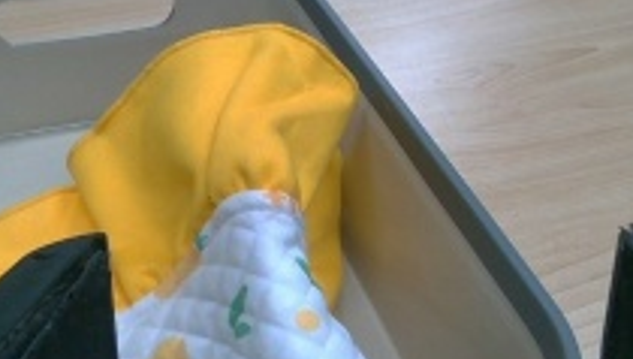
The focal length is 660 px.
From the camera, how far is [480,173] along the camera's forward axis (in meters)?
0.36

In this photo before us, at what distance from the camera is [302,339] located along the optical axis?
6.72 inches

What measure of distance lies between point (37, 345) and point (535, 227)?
0.974 feet

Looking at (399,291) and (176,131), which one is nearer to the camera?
(176,131)

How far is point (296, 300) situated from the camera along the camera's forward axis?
0.18 metres

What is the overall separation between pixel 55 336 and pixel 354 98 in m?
0.19

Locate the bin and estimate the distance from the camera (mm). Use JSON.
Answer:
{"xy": [468, 309], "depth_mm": 213}

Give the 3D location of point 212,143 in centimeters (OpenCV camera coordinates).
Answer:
(-3.3, -1.1, 20.8)

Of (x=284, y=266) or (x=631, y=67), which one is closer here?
(x=284, y=266)

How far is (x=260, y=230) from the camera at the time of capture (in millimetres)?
189

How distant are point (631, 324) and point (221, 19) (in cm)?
27.8

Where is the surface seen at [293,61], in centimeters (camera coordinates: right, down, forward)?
(-0.8, -4.1, 23.7)

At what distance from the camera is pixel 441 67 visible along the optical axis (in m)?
0.43

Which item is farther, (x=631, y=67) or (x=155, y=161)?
(x=631, y=67)

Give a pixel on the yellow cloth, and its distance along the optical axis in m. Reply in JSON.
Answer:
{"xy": [230, 125], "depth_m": 0.206}

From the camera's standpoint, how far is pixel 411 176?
0.776 ft

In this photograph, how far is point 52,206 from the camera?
0.25 m

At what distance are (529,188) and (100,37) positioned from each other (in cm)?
23.2

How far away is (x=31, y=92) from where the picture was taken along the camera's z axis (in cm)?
32.1
